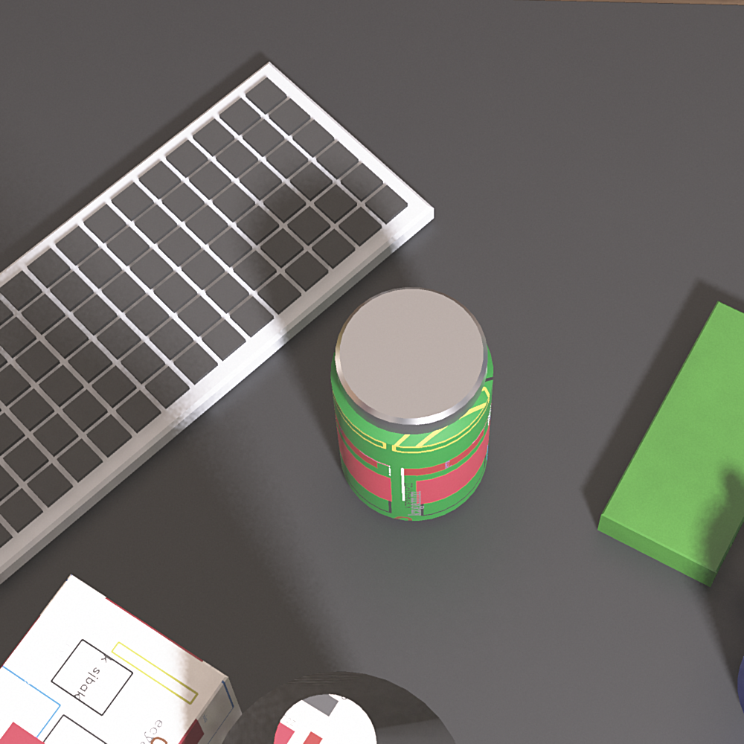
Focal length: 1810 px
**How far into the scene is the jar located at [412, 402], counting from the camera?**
about 786 mm

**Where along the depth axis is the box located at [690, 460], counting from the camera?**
about 875 mm

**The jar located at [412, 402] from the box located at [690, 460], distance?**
about 166 mm

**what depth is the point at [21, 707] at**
about 635 mm

